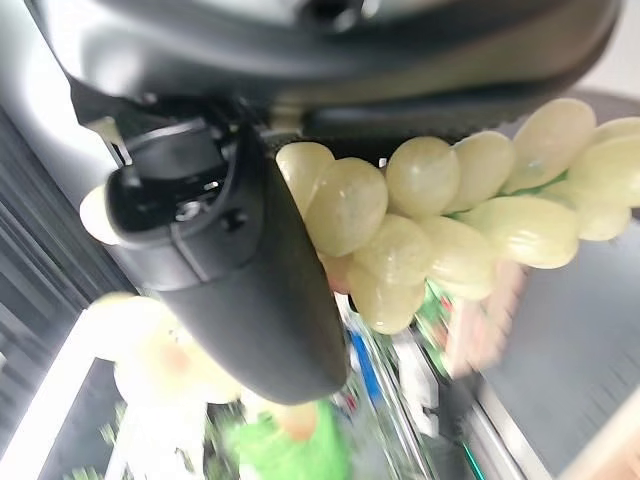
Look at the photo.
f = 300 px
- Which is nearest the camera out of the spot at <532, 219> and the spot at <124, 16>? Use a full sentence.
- Comparing the spot at <532, 219> with the spot at <124, 16>, the nearer to the camera is the spot at <124, 16>.
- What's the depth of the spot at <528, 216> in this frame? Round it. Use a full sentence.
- The camera is separated from the spot at <528, 216> by 9 centimeters.
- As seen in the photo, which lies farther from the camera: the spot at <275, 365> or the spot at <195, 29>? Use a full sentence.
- Of the spot at <275, 365> and the spot at <195, 29>, the one with the larger depth is the spot at <275, 365>.
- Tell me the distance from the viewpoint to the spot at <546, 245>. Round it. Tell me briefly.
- The depth of the spot at <546, 245> is 8 centimeters.
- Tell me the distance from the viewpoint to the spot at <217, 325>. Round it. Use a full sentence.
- The spot at <217, 325> has a depth from the camera of 6 centimeters.
